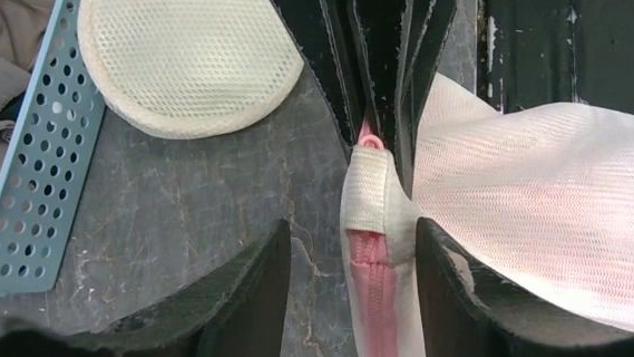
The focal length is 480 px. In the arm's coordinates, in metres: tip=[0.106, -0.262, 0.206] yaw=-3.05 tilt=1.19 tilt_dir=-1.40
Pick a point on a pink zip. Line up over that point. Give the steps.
Pink zip: at (371, 268)
Going straight down, the gripper lands at: (351, 229)
Gap right in the picture ≈ 0.008 m
Gap up in the picture ≈ -0.013 m
Picture right, in the arm's axes = (cos(yaw), sin(yaw)) = (cos(-3.05), sin(-3.05)) = (-0.996, -0.091)
Picture up, in the arm's axes = (-sin(yaw), cos(yaw)) = (0.091, -0.996)
Move = gap right · picture right + gap up · picture up = 0.008 · (-0.996, -0.091) + (-0.013) · (0.091, -0.996) = (-0.009, 0.012) m
Goal = tip + move = (0.106, -0.262) + (-0.009, 0.012) = (0.097, -0.250) m
Distance to move = √((-0.009)² + 0.012²) = 0.015 m
Lined up to begin with (within 0.02 m)? 0.015 < 0.02, so yes
